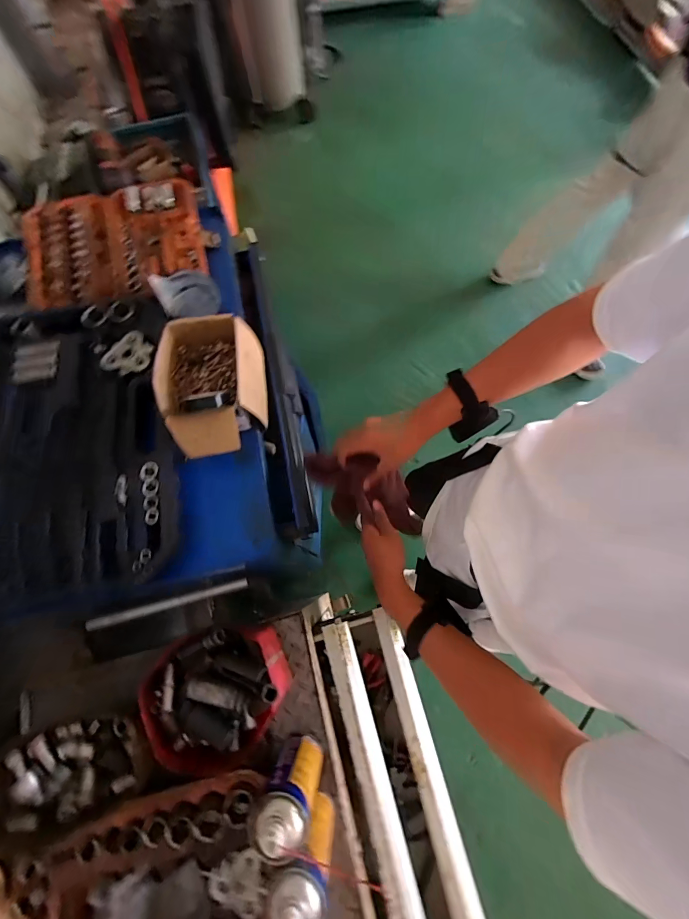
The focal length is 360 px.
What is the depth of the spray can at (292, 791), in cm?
47.2
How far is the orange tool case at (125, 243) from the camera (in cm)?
64.2
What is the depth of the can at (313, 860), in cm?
45.2
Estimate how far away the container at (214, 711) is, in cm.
52.9
